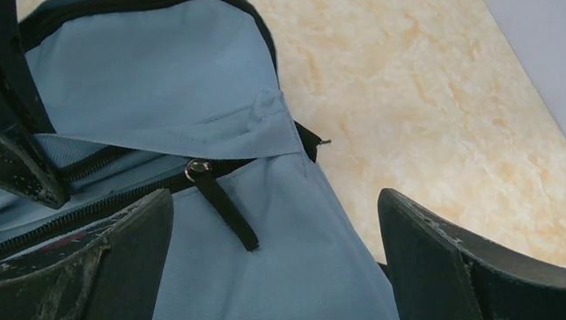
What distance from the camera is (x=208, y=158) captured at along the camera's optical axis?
211mm

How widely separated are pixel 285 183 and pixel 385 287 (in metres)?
0.087

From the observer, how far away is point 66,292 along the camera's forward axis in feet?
0.254

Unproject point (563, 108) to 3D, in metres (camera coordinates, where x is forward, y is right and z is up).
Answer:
(0.506, 0.381, 0.070)

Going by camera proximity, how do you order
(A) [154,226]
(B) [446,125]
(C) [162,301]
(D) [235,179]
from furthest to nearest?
(B) [446,125] > (D) [235,179] > (C) [162,301] > (A) [154,226]

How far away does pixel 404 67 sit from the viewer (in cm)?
52.0

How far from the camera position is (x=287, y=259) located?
21.7cm

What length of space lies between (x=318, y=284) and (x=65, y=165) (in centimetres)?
14.9

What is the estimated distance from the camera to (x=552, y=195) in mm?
464

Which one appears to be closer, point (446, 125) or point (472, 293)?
point (472, 293)

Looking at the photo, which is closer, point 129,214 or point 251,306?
point 129,214

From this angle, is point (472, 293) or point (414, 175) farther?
point (414, 175)

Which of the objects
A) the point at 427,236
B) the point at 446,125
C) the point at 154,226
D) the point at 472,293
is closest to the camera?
the point at 472,293

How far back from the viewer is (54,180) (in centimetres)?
18.7

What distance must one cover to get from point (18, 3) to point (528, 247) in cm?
67.9

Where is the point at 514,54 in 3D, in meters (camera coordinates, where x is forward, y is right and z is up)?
(0.567, 0.353, 0.162)

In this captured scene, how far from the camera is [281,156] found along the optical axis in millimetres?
227

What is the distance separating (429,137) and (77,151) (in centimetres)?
40.3

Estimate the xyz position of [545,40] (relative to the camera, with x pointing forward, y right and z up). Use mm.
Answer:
(518, 367, 167)

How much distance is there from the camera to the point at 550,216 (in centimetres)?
45.1

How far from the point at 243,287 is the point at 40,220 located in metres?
0.119

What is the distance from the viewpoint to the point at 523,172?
1.551ft

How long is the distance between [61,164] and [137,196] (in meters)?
0.040
